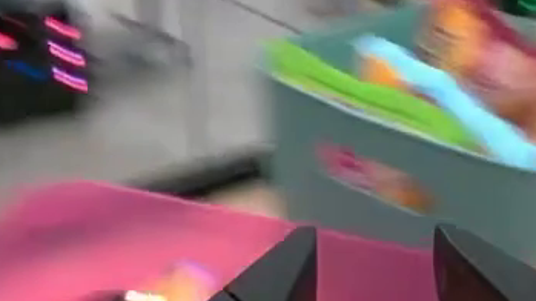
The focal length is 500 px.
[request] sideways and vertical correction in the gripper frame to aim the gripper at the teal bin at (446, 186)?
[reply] right 1.4 inches, then down 0.9 inches
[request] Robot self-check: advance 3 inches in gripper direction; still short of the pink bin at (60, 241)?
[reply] yes
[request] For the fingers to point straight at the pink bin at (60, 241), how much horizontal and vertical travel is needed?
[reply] left 5.2 inches, then down 2.4 inches
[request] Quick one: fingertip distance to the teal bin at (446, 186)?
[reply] around 3.6 inches
